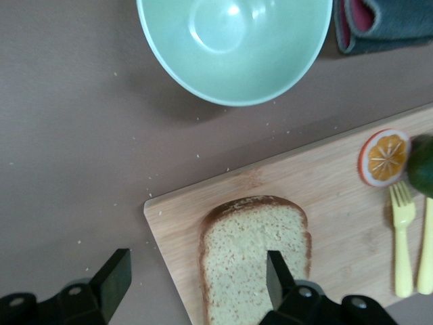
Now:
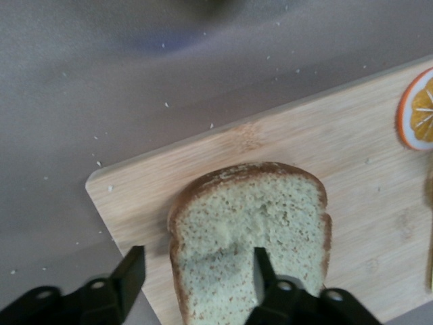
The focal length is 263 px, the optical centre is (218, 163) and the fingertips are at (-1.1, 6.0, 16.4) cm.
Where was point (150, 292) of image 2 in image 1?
[180, 287]
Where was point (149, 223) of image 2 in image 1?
[184, 237]
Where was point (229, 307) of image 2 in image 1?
[237, 298]
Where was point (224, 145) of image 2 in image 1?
[237, 184]
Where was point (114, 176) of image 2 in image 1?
[163, 205]
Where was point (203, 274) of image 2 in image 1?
[221, 273]
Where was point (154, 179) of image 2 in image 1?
[189, 207]
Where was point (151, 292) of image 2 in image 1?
[181, 286]
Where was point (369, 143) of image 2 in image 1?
[339, 182]
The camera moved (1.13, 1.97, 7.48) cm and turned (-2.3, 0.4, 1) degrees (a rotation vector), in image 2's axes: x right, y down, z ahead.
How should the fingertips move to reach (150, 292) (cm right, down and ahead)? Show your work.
Same point in image 1: (180, 287)
Lens distortion: small
With the camera's turn undone = (180, 287) rotated by (2.3, -0.4, -1) degrees = (181, 275)
Shift in x = 181 − 150 = 31 px
Pixels from centre = 181 − 218 = -37 px
Depth = (focal length × move right − pixels from centre × move ahead) ÷ shift = (263 × 1.13 − (-37) × 7.48) ÷ 31 = (297.19 − (-276.76)) ÷ 31 = 573.95 ÷ 31 = 18.5 cm
Right of the camera = (x − centre x) × depth ÷ focal length = (150 − 218) × 18.5 ÷ 263 = -4.8 cm
Down from the camera = (y − centre y) × depth ÷ focal length = (292 − 163) × 18.5 ÷ 263 = 9.1 cm
Offset = (right, down, depth) − fingertips = (-4.8, 9.1, 18.5) − (-1.1, 6.0, 16.4) = (-3.7, 3.1, 2.1) cm
Between the fingers? no
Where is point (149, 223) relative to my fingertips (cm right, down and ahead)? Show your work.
Same point in image 1: (184, 237)
Lens distortion: small
With the camera's turn undone = (184, 237) rotated by (2.3, -0.4, -1) degrees = (184, 226)
Shift in x = 184 − 149 = 35 px
Pixels from centre = 184 − 218 = -34 px
Depth = (focal length × move right − pixels from centre × move ahead) ÷ shift = (263 × 1.13 − (-34) × 7.48) ÷ 35 = (297.19 − (-254.32)) ÷ 35 = 551.51 ÷ 35 = 15.8 cm
Right of the camera = (x − centre x) × depth ÷ focal length = (149 − 218) × 15.8 ÷ 263 = -4.1 cm
Down from the camera = (y − centre y) × depth ÷ focal length = (223 − 163) × 15.8 ÷ 263 = 3.6 cm
Offset = (right, down, depth) − fingertips = (-4.1, 3.6, 15.8) − (-1.1, 6.0, 16.4) = (-3.0, -2.4, -0.6) cm
Between the fingers? no
